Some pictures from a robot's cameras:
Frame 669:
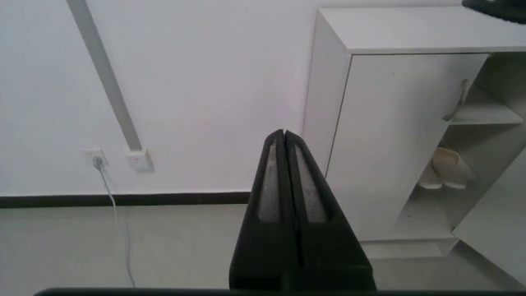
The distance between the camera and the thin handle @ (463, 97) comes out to 52.6 centimetres.
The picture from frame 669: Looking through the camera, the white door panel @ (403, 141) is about 60.8 centimetres away.
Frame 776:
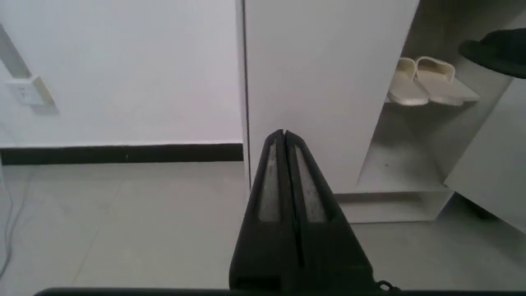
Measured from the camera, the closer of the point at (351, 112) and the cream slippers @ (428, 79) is the point at (351, 112).
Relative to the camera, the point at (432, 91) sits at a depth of 56.0 centimetres.
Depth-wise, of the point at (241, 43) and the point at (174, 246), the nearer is the point at (241, 43).
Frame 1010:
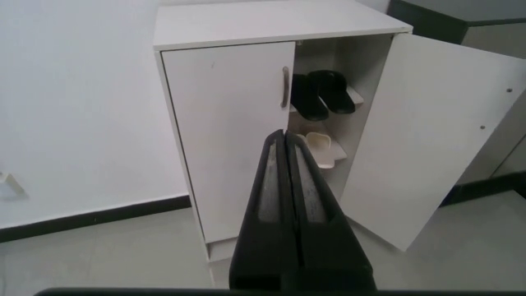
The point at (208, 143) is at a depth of 61.2 centimetres.
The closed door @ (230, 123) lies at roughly 59.6 centimetres from the camera.
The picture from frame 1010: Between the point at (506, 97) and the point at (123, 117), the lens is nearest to the point at (506, 97).
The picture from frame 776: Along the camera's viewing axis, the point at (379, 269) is 67.7 centimetres out.
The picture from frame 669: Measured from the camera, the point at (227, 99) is 85.0 centimetres away.
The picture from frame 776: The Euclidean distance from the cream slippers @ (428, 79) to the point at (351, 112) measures 24.2 centimetres.
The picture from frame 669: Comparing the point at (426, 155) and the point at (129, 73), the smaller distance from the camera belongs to the point at (426, 155).
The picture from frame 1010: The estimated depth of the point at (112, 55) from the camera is 71.3 centimetres.
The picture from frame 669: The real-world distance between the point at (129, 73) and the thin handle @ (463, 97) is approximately 83.0 centimetres.
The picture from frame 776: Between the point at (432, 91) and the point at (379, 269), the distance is 44.3 centimetres.
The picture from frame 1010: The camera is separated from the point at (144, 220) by 111.3 centimetres.
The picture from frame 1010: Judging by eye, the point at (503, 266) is 108.4 centimetres from the camera.
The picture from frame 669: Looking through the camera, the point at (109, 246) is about 105.3 centimetres away.
